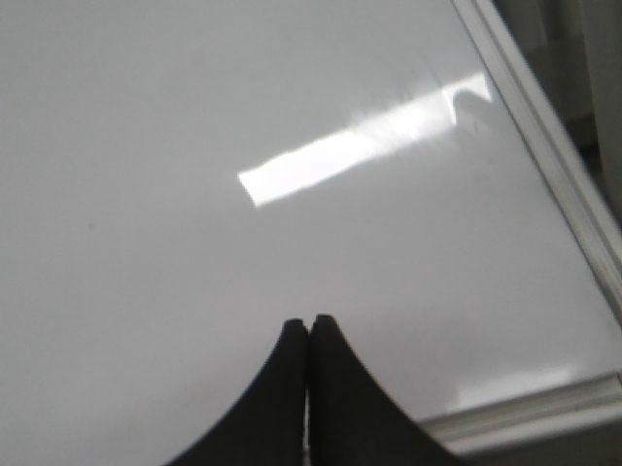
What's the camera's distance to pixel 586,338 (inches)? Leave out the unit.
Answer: 8.1
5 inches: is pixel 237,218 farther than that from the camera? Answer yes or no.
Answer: yes
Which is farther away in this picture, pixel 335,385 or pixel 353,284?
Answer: pixel 353,284
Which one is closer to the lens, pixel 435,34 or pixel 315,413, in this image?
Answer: pixel 315,413
